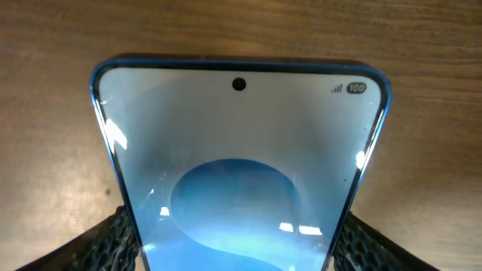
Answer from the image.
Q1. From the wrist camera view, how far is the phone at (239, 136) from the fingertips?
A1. That's about 4.2 centimetres.

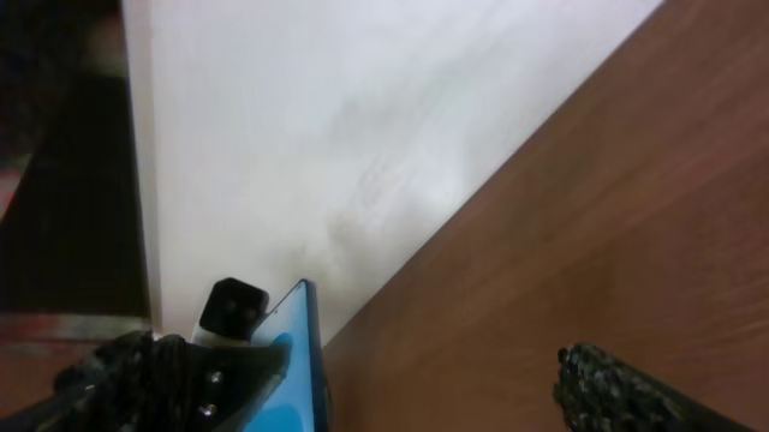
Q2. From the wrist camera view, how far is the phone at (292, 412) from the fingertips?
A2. That's about 13.0 centimetres.

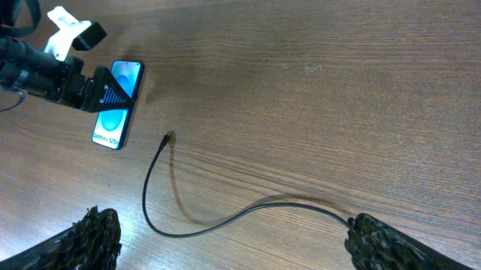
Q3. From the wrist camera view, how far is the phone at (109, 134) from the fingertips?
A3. That's about 40.5 centimetres.

